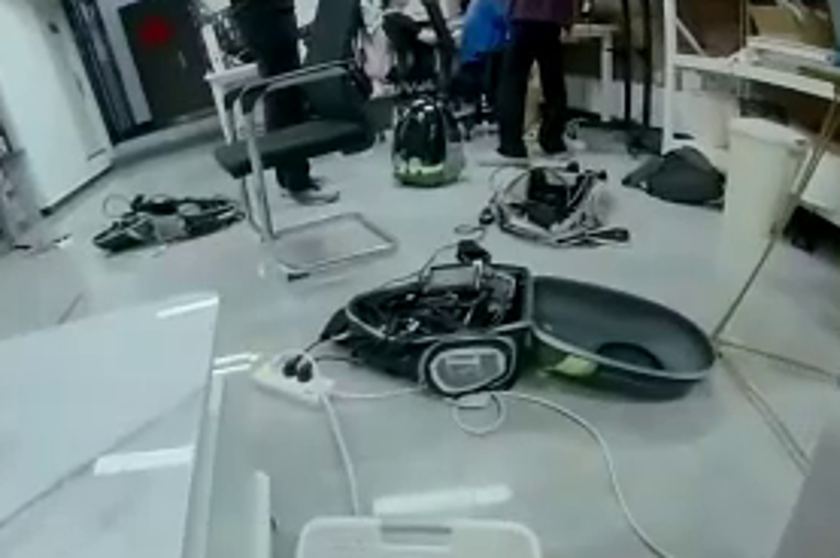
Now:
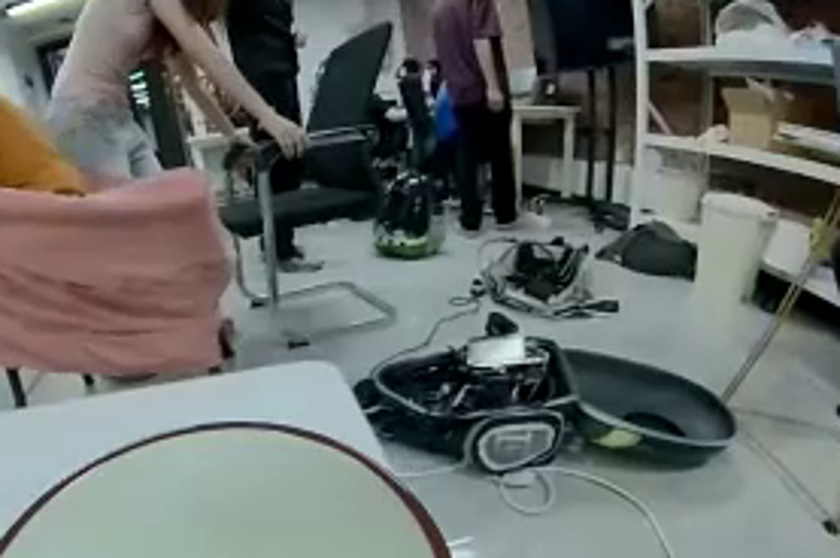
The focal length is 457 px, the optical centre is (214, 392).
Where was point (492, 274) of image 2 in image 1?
[500, 201]
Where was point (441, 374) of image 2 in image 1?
[414, 302]
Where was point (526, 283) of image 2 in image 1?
[531, 210]
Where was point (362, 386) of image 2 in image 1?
[338, 315]
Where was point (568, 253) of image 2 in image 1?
[580, 179]
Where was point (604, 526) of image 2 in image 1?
[550, 451]
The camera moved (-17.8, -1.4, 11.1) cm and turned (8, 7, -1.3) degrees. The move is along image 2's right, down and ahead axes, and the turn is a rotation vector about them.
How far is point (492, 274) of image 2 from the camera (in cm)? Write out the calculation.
Match in image 1: (500, 201)
Lens distortion: too large to triangulate
Depth ≈ 154.7 cm
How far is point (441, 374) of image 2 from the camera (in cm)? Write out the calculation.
Match in image 1: (414, 302)
Lens distortion: too large to triangulate
Depth ≈ 102.7 cm
